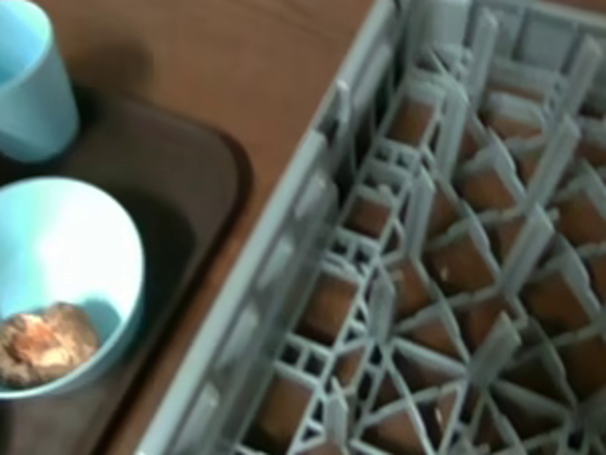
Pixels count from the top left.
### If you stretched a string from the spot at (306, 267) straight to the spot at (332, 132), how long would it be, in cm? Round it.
7 centimetres.

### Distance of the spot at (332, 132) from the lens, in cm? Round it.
33 centimetres.

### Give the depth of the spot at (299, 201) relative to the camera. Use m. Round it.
0.33 metres.

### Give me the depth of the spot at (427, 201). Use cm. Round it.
31 centimetres.

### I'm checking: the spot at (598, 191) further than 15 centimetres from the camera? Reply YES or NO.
YES.

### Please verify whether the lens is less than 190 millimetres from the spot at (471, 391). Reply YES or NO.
NO.

